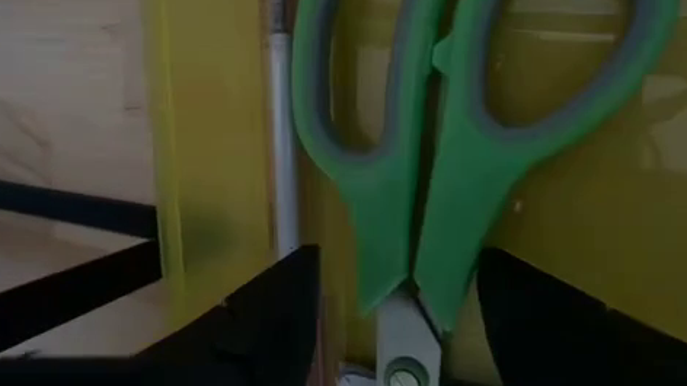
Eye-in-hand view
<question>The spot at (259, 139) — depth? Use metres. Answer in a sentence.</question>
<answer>Looking through the camera, the spot at (259, 139) is about 0.134 metres away.</answer>
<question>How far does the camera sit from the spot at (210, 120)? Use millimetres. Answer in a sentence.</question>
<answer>The spot at (210, 120) appears at a camera distance of 140 millimetres.</answer>
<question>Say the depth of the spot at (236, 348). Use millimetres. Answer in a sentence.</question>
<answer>From the viewpoint of this photo, the spot at (236, 348) is 62 millimetres away.</answer>
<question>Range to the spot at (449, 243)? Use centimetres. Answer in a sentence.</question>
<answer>Looking through the camera, the spot at (449, 243) is about 10.4 centimetres away.</answer>
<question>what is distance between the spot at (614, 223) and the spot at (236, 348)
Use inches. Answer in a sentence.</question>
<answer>The real-world distance between the spot at (614, 223) and the spot at (236, 348) is approximately 3.3 inches.</answer>
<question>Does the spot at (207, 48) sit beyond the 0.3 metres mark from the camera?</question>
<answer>no</answer>
